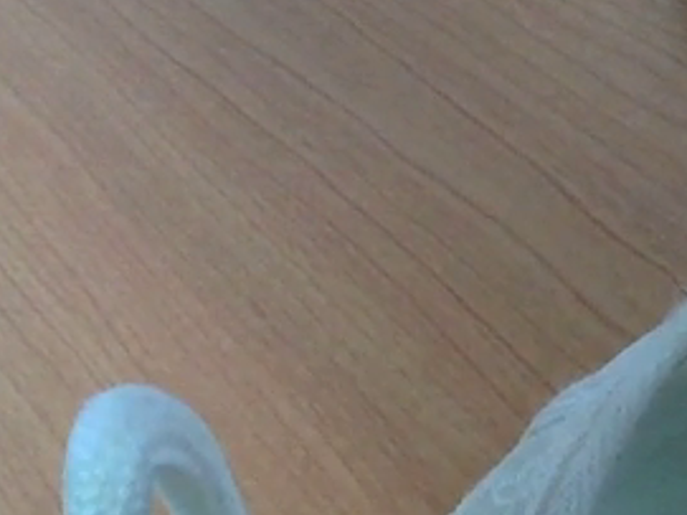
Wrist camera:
Relative to the camera, the spot at (667, 501) sits at a depth of 144 mm.
A string stretched from the spot at (221, 318) to the spot at (138, 102) would measure 85 mm.
Depth comparison of the spot at (432, 46) and the spot at (553, 280): the farther is the spot at (432, 46).
In camera coordinates, the spot at (419, 128) has a depth of 260 mm.
The spot at (138, 102) is at a depth of 300 mm.
